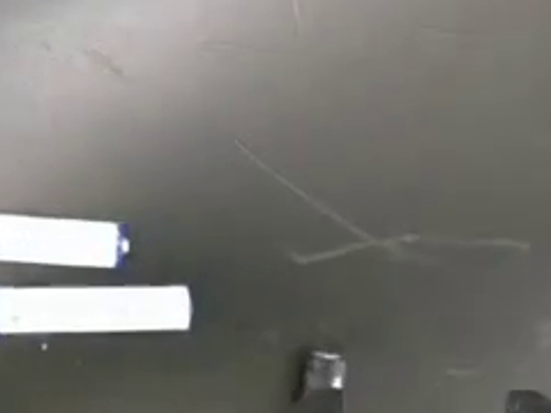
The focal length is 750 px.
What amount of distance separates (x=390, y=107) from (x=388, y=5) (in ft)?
0.084

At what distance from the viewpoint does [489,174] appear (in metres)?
0.205

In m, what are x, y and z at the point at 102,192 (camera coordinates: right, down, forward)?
(-0.041, -0.003, 0.186)

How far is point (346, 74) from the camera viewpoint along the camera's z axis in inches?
7.74

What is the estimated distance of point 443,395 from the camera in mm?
204

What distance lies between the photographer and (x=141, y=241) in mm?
188

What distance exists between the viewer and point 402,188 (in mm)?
200

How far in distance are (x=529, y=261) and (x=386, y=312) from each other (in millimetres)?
45

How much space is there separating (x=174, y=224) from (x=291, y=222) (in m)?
0.030

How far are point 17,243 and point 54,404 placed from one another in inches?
1.60

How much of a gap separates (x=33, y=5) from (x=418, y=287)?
0.384 ft

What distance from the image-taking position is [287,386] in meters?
0.195

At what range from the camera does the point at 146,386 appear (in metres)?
0.189

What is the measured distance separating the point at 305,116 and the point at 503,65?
0.189ft

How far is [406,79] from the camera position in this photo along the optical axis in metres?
0.200

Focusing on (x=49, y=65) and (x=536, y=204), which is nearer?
(x=49, y=65)

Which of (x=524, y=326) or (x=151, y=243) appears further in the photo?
(x=524, y=326)

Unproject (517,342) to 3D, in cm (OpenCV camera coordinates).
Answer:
(7.0, 3.9, 20.8)

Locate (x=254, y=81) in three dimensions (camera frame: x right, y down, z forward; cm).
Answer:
(-0.4, -3.0, 19.2)

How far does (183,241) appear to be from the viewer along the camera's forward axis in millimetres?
190
